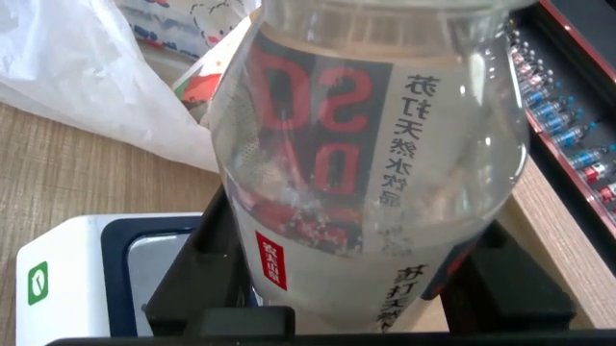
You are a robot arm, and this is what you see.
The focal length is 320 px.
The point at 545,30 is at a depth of 1736 mm.
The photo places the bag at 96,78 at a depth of 196 mm.
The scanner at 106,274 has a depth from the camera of 157 mm.
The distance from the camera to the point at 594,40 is 1598 mm.
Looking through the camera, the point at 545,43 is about 1724 mm away.
